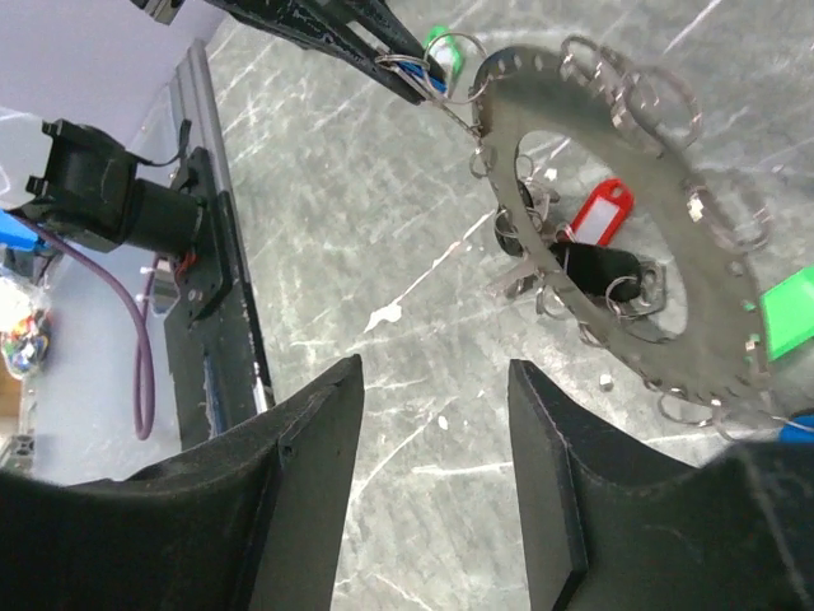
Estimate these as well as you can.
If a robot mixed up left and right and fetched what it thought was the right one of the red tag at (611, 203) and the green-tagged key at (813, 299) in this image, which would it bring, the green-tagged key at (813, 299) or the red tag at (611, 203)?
the red tag
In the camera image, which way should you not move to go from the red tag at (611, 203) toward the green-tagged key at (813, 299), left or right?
left
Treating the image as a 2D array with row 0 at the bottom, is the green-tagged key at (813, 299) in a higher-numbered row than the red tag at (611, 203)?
no
